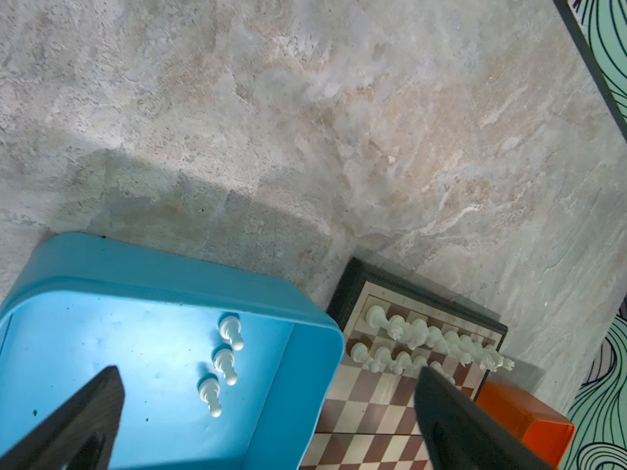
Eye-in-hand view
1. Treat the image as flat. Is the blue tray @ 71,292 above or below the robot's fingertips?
above
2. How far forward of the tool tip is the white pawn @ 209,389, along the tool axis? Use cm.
8 centimeters
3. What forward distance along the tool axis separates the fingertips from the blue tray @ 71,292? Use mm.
32 millimeters
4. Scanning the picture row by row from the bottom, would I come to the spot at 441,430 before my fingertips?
yes
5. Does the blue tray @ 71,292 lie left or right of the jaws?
left
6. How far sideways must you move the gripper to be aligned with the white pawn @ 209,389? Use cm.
left 4 centimeters
